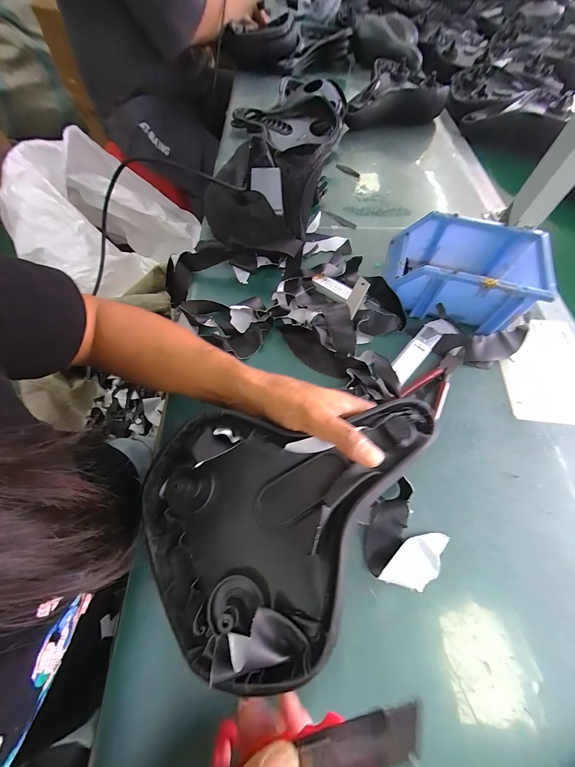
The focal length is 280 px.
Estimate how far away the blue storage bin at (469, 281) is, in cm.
36.4
